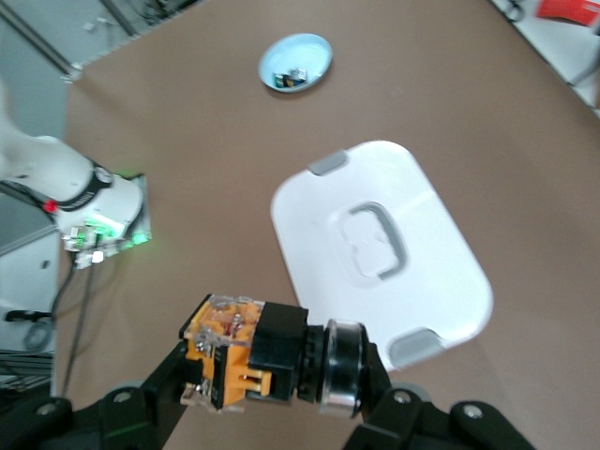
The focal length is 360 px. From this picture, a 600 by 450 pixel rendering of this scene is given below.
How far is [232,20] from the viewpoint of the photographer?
1.10 metres

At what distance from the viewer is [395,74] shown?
83.0 centimetres

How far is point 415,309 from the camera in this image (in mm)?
470

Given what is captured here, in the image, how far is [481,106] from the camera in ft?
2.40

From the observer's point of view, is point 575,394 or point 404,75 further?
point 404,75

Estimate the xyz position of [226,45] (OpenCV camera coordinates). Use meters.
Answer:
(-0.221, -0.530, 1.055)

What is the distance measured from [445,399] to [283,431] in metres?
0.26

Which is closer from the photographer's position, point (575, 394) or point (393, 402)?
point (393, 402)

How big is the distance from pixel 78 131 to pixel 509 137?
1163mm

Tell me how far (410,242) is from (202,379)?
426 mm

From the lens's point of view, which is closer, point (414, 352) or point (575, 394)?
point (414, 352)

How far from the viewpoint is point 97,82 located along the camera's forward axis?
1179 mm

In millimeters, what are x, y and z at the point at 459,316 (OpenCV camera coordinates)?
(198, 113, 452)

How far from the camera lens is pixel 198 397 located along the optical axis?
4.95 inches

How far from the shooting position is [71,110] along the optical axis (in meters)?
1.16

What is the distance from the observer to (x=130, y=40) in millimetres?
1222
